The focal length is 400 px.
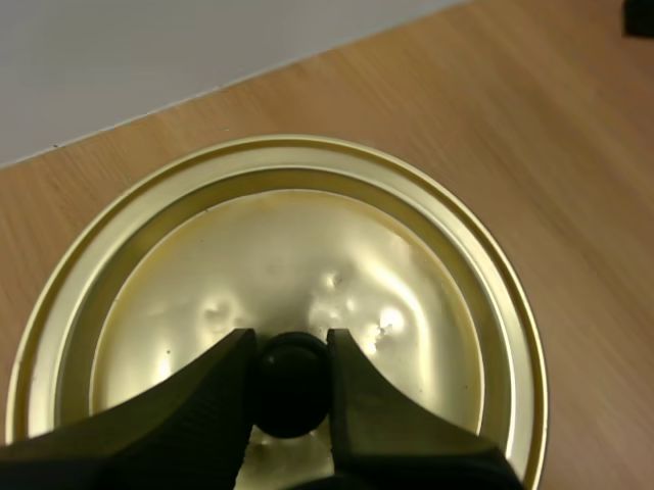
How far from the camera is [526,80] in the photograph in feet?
1.331

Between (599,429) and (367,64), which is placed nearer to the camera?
(599,429)

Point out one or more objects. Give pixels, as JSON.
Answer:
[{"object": "lid", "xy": [276, 296]}]

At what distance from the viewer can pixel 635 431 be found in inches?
11.39

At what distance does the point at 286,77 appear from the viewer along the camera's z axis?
1.199 feet

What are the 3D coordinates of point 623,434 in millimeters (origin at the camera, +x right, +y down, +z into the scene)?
(211, 139, 288)

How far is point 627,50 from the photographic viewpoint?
0.444 metres

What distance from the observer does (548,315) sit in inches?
12.32

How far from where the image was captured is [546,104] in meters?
0.397

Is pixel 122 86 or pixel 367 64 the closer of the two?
pixel 122 86

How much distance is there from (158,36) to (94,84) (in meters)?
0.058

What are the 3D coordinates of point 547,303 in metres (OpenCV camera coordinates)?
(0.171, 0.048, 0.317)

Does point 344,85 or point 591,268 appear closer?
point 591,268

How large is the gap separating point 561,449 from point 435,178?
0.742 feet

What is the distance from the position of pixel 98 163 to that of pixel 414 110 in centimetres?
27.4

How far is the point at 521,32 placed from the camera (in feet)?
1.417

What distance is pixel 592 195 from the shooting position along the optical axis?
14.27 inches

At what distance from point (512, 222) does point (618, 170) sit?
0.445 feet
